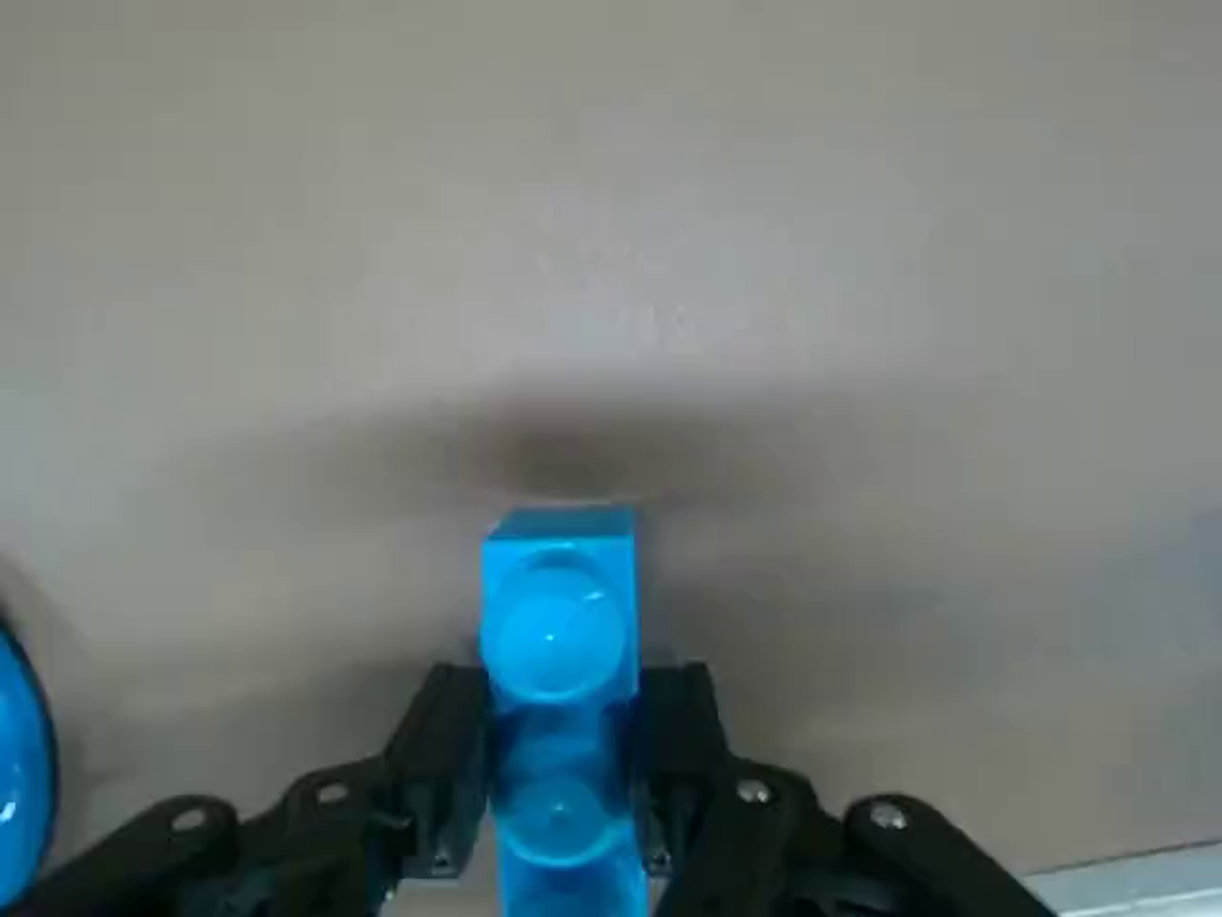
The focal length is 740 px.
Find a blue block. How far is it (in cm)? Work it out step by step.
Pixel: (558, 631)
Opposite edges: (497, 715), (623, 711)
Size in pixels = √((623 - 497)² + (715 - 711)²) = 126 px
True size ≈ 2.3 cm
Distance = focal length · true size / size in pixels = 740 · 2.3 / 126 = 13.5 cm
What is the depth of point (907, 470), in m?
0.187
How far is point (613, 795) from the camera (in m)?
0.128
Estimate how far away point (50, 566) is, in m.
0.189
